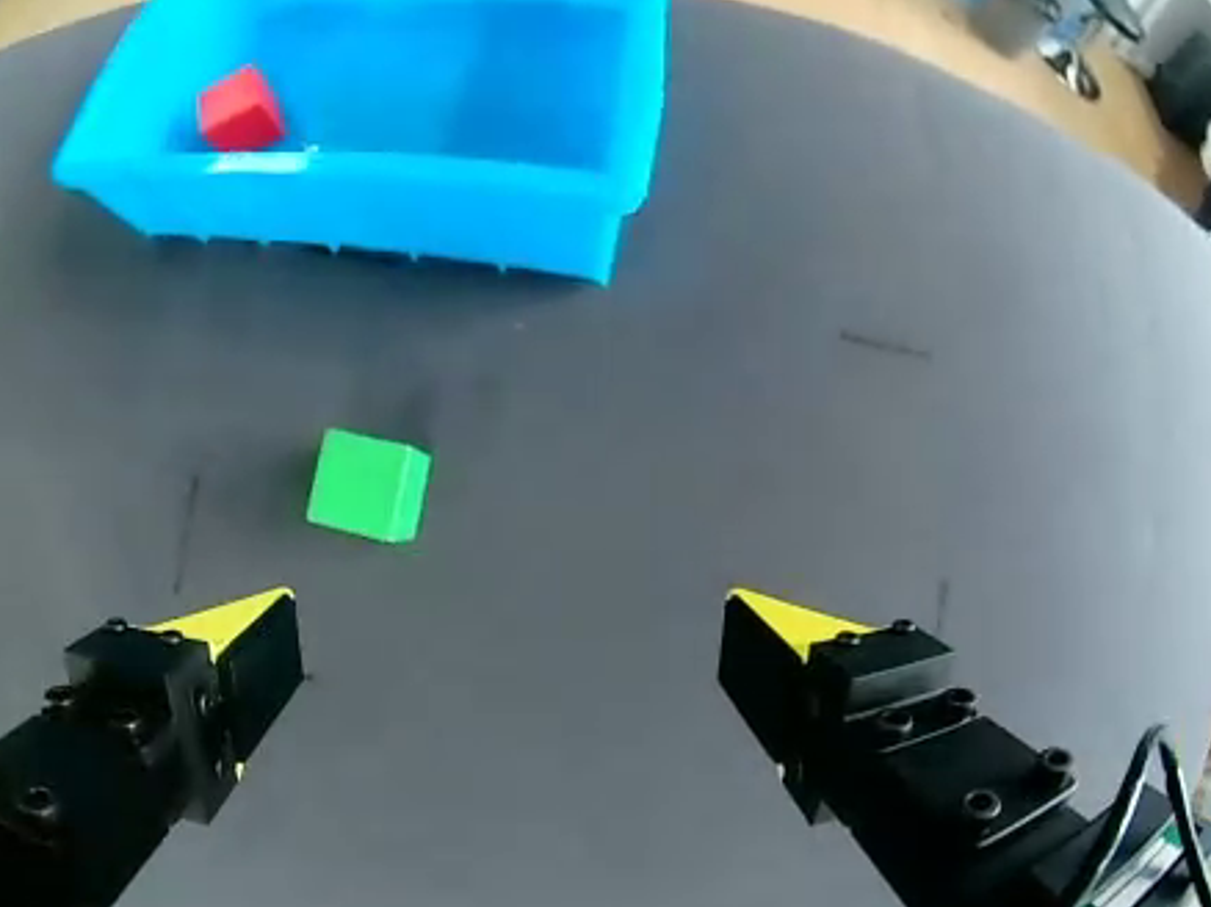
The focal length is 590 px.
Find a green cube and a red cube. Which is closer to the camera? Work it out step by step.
Green cube: pixel (371, 485), depth ≈ 17.5 cm
Red cube: pixel (236, 103), depth ≈ 20.8 cm
Comparison: 17.5 < 20.8
Closer to the camera: green cube
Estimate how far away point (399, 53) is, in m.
0.243
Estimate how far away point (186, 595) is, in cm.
19.9
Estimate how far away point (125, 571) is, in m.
0.201
